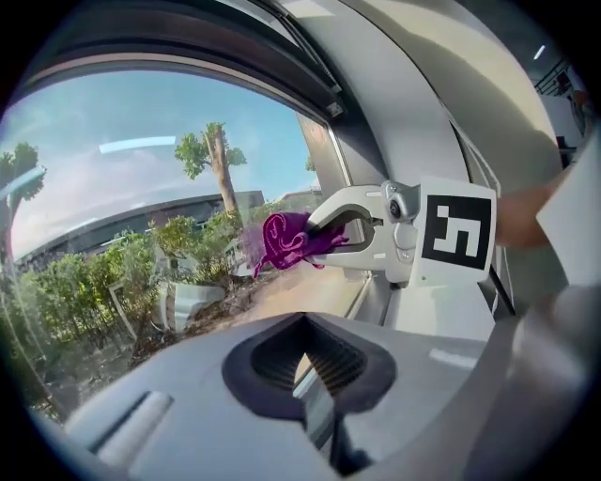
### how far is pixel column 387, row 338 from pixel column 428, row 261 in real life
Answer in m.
0.075 meters

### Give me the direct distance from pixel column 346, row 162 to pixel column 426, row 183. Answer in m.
0.384 meters

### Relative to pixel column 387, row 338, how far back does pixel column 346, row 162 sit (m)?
0.355 meters

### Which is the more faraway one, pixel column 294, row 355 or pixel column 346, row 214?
pixel column 346, row 214

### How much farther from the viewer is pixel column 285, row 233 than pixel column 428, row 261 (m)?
0.061 meters

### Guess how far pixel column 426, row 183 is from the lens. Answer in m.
0.092 meters

